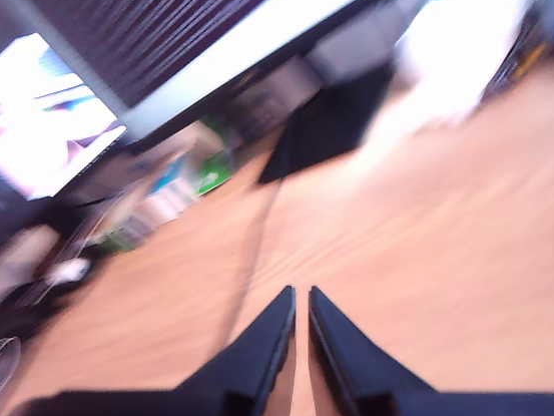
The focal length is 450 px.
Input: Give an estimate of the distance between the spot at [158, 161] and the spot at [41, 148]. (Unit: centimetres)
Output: 19.7 centimetres
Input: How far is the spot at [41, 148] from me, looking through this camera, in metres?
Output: 0.790 metres
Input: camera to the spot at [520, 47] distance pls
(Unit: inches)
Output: 14.5 inches
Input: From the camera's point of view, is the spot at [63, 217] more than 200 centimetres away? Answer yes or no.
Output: no
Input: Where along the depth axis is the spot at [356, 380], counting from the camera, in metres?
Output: 0.081 metres
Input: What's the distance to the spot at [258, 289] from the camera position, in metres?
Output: 0.421 metres
